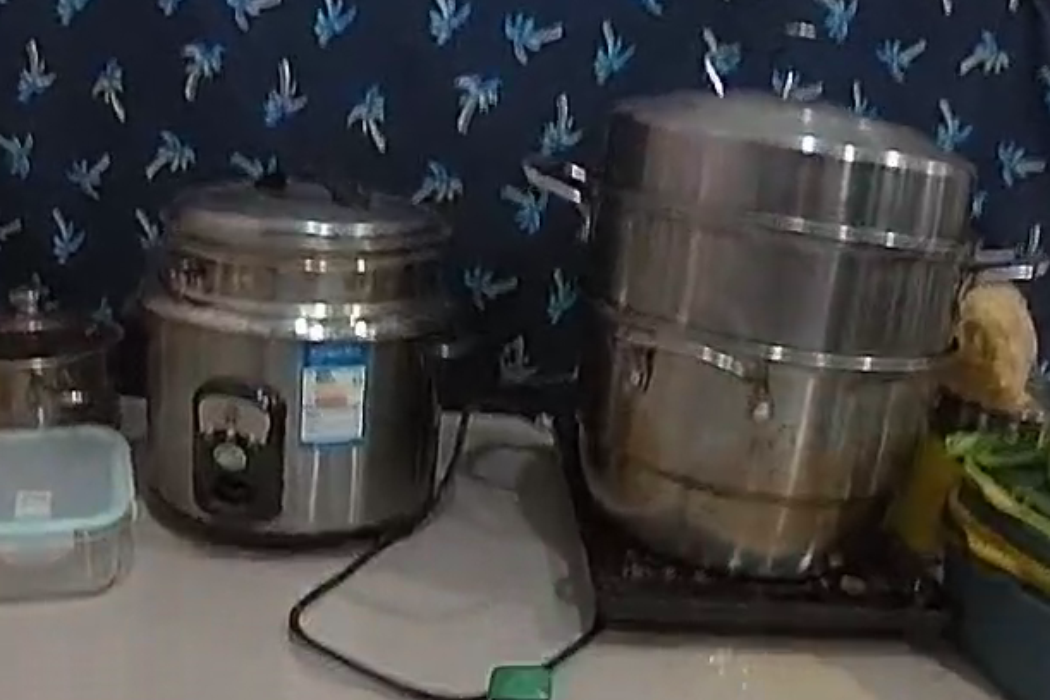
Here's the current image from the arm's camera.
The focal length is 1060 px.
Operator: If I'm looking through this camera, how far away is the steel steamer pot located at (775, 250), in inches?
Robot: Somewhere near 25.6 inches.
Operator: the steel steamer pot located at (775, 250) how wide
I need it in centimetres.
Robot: About 25.0 centimetres.
